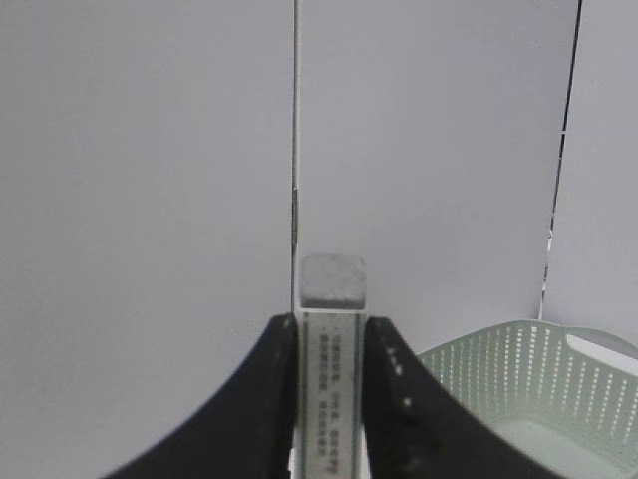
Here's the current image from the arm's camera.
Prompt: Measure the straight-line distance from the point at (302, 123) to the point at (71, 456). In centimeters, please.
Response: 27.2 centimeters.

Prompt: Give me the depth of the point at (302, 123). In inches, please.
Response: 14.8 inches.

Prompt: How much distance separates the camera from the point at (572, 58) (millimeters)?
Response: 558 millimeters.

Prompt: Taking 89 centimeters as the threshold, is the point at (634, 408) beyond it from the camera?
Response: Nope.

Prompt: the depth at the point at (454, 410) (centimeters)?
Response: 7.8 centimeters.

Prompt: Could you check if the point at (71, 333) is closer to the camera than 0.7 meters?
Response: Yep.

